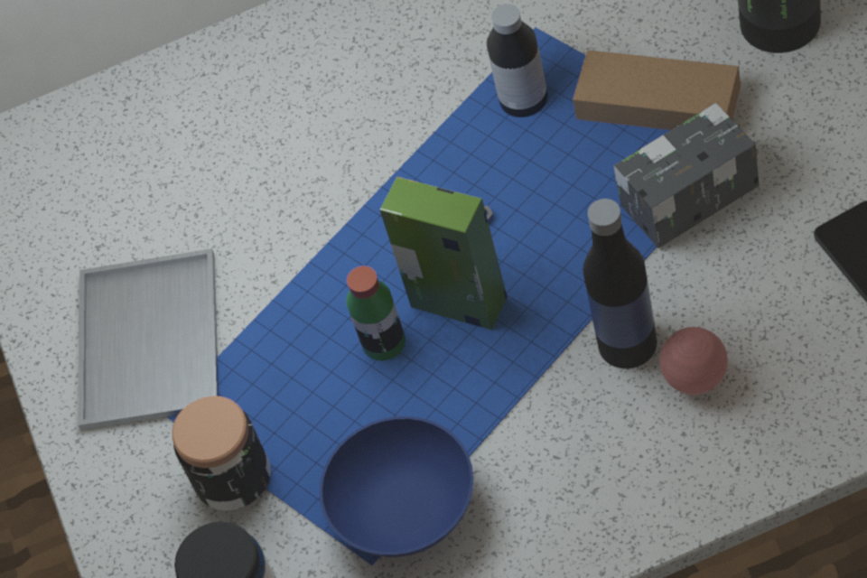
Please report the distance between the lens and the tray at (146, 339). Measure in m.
2.39
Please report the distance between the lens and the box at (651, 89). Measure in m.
2.42
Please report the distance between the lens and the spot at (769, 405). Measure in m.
2.23
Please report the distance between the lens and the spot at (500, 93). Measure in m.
2.45
